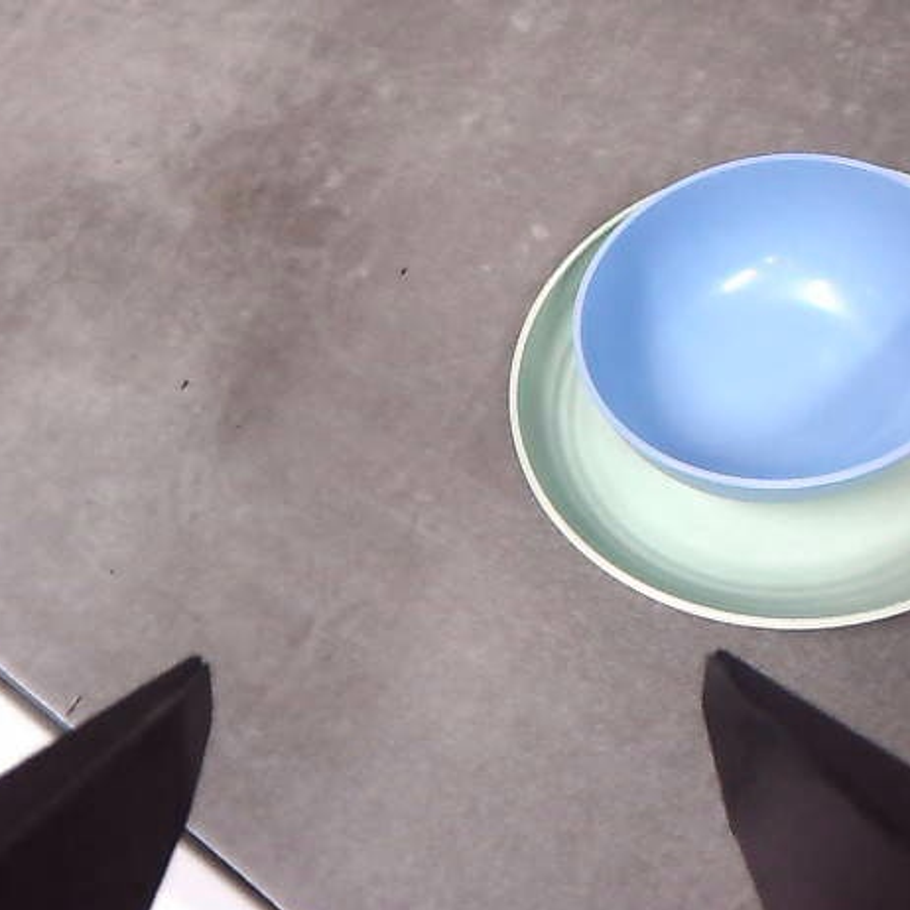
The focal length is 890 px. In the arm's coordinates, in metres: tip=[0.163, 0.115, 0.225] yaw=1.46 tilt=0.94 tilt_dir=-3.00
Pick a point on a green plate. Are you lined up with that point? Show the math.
Green plate: pixel (871, 550)
Spot straight below the gripper: (651, 863)
Error right in the image: about 0.088 m
Error up in the image: about 0.098 m
Image right, in the arm's axes = (cos(yaw), sin(yaw)) = (cos(1.46), sin(1.46)) = (0.111, 0.994)
Image up, in the arm's axes = (-sin(yaw), cos(yaw)) = (-0.994, 0.111)
Move = error right * image right + error up * image up = 0.088 * (0.111, 0.994) + 0.098 * (-0.994, 0.111) = (-0.088, 0.098) m
New position = tip + move = (0.163, 0.115) + (-0.088, 0.098) = (0.075, 0.213) m
Distance to move = sqrt((-0.088)^2 + 0.098^2) = 0.132 m
Lined up (within 0.02 m)? 0.132 >= 0.02, so no
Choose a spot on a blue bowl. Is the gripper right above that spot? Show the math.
Blue bowl: pixel (788, 316)
Spot straight below the gripper: (651, 863)
Error right in the image: about 0.078 m
Error up in the image: about 0.206 m
Image right, in the arm's axes = (cos(yaw), sin(yaw)) = (cos(1.46), sin(1.46)) = (0.111, 0.994)
Image up, in the arm's axes = (-sin(yaw), cos(yaw)) = (-0.994, 0.111)
Move = error right * image right + error up * image up = 0.078 * (0.111, 0.994) + 0.206 * (-0.994, 0.111) = (-0.196, 0.100) m
New position = tip + move = (0.163, 0.115) + (-0.196, 0.100) = (-0.033, 0.215) m
Distance to move = sqrt((-0.196)^2 + 0.100^2) = 0.220 m
Lined up (within 0.02 m)? 0.220 >= 0.02, so no
